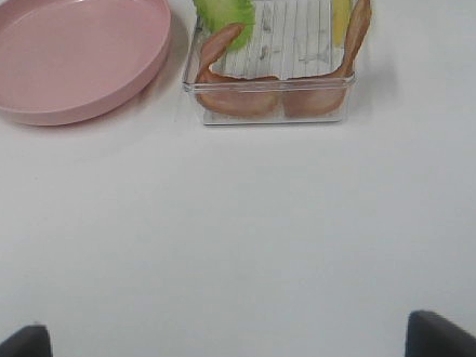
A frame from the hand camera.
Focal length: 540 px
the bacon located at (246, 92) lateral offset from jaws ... Right 2.6 cm
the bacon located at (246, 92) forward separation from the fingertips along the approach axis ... 32.0 cm
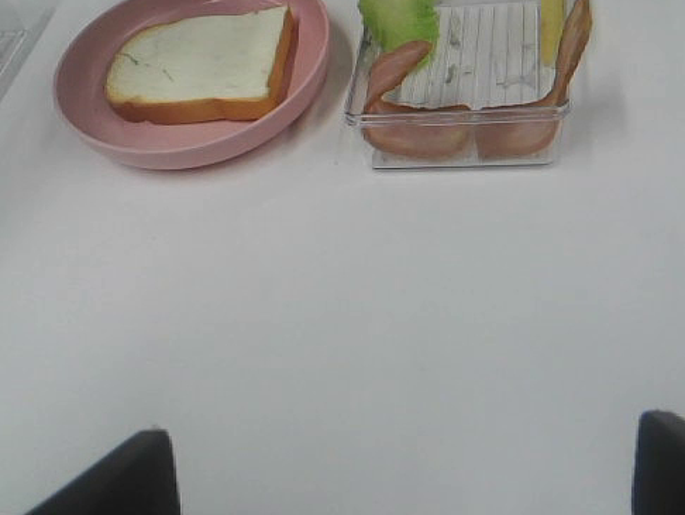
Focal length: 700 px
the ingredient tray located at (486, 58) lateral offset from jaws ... Right 7.4 cm
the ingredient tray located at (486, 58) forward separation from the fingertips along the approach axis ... 42.2 cm
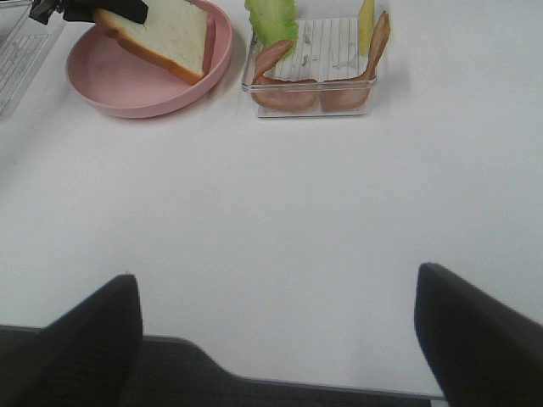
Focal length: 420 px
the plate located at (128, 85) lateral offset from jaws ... Left 16.1 cm
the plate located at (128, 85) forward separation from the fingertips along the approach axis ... 41.9 cm
